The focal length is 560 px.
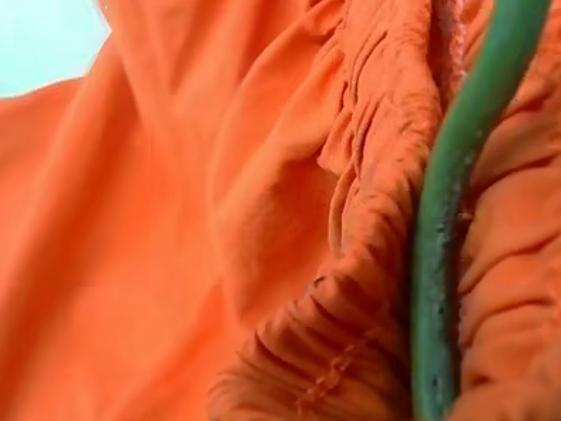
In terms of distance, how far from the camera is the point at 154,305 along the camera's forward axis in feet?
0.703

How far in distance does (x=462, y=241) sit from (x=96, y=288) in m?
0.173

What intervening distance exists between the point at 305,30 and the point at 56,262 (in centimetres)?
13.7

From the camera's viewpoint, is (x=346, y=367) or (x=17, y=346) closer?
(x=346, y=367)

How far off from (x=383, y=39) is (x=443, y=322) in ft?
0.199

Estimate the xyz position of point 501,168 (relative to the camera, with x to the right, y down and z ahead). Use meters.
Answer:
(0.037, -0.007, 0.092)

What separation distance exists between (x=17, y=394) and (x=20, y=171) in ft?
0.343

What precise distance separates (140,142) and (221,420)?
0.166 metres

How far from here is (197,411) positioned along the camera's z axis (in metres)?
0.192

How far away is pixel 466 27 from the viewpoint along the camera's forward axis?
10.6cm

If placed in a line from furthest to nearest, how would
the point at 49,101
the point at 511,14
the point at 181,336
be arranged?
the point at 49,101
the point at 181,336
the point at 511,14

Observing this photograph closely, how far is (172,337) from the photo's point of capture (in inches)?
8.03

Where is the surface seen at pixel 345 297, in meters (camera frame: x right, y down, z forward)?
(0.010, 0.014, 0.089)

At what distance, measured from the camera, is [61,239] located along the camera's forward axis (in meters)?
0.233

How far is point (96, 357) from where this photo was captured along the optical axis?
0.710ft

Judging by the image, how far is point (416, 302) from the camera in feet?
0.295

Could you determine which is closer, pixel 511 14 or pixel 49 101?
pixel 511 14

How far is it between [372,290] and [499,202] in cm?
2.5

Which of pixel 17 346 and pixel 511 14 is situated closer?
pixel 511 14

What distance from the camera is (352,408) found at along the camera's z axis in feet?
0.289

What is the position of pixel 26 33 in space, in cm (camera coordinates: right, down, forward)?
(-13.5, -9.5, 32.0)

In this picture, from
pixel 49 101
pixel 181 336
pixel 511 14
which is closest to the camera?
pixel 511 14

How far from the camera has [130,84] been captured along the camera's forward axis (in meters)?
0.229
